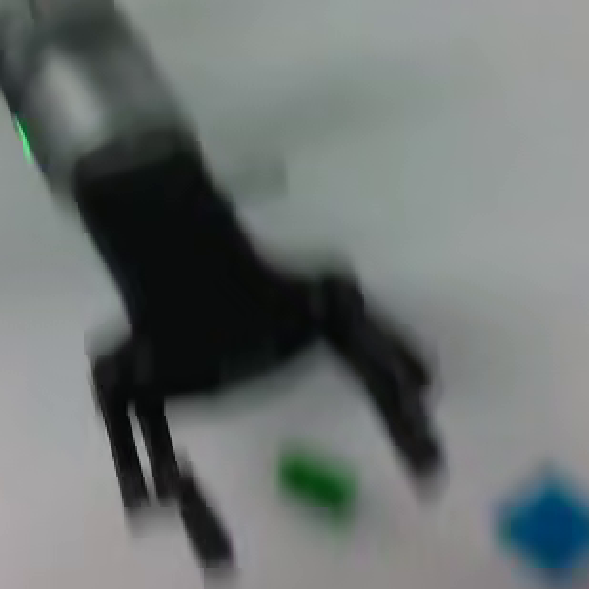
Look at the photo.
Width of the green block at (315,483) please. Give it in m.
0.019
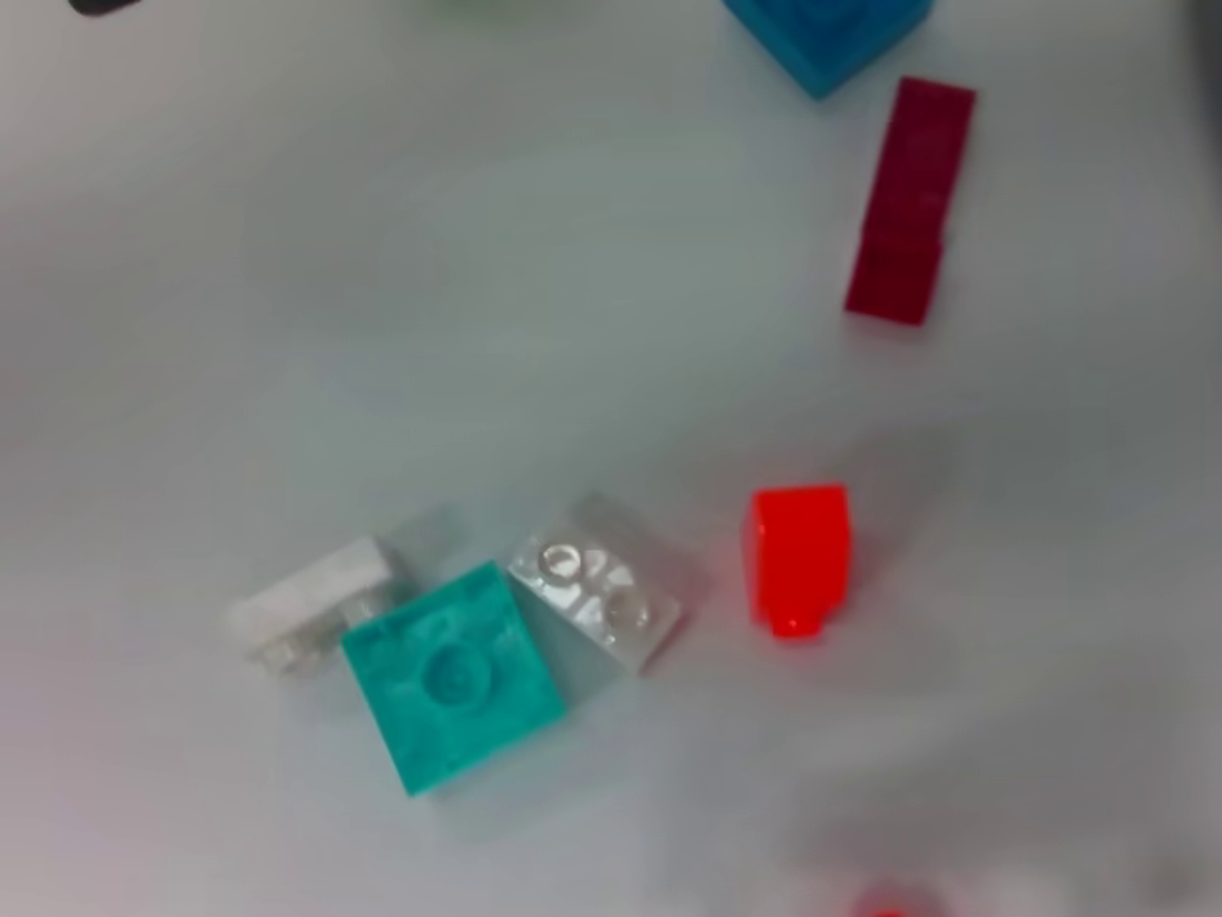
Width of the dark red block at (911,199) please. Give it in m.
0.016
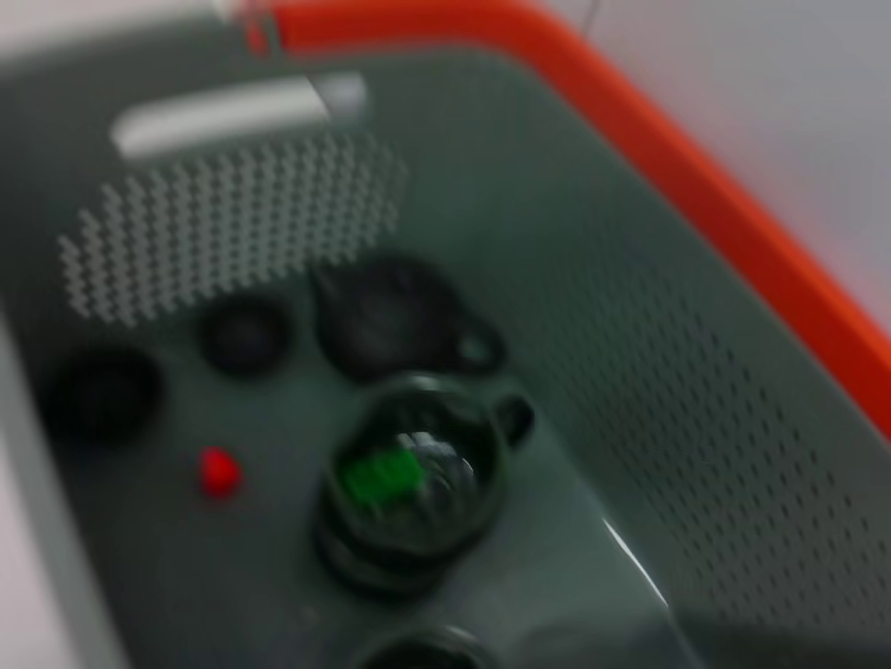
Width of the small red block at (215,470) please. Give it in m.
0.019
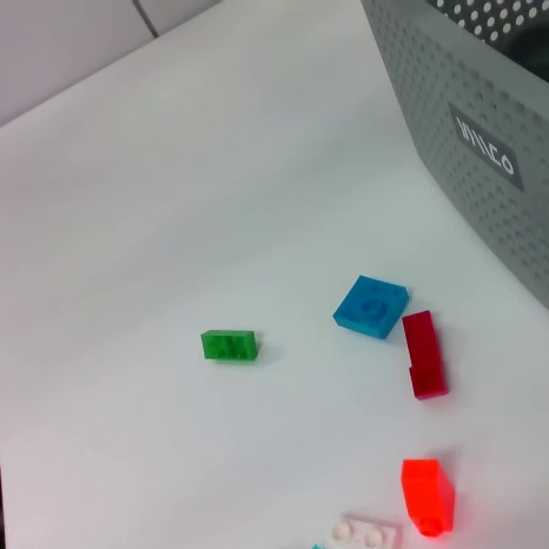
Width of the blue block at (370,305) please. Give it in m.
0.034
